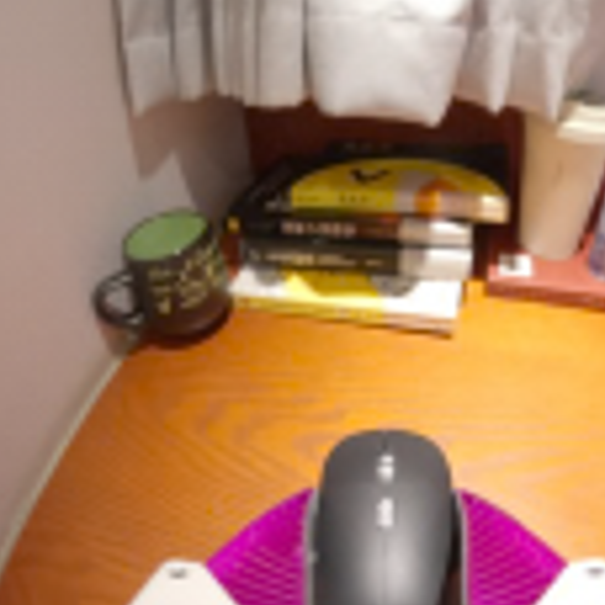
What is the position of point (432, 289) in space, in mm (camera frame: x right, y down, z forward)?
(114, -12, 399)

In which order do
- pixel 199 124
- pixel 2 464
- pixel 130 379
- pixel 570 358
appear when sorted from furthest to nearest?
pixel 199 124 > pixel 130 379 > pixel 570 358 > pixel 2 464

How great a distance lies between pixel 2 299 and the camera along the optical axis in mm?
285

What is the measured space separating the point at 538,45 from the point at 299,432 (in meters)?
0.334

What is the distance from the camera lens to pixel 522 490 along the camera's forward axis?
10.61 inches

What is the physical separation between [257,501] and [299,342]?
155 millimetres

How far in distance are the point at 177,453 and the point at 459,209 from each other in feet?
1.027

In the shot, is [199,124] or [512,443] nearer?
[512,443]

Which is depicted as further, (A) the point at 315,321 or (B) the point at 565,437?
(A) the point at 315,321

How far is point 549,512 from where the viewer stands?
253mm

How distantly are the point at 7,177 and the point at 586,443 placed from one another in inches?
18.23

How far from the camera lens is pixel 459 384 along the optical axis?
1.147 ft

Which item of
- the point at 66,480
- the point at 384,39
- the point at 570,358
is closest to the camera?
the point at 384,39

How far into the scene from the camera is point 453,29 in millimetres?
241

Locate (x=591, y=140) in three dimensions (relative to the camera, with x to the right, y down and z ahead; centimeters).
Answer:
(23.8, -14.1, 32.0)

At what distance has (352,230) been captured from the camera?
0.421m

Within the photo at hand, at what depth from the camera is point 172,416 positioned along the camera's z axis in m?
0.366

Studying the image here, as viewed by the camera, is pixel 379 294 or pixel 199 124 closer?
pixel 379 294

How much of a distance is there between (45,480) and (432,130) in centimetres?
53.4

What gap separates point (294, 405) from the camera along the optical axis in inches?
14.07

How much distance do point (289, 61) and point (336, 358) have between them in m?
0.239

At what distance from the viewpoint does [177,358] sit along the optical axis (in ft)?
1.369

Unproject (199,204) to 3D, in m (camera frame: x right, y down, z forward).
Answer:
(-0.121, -0.112, 0.518)
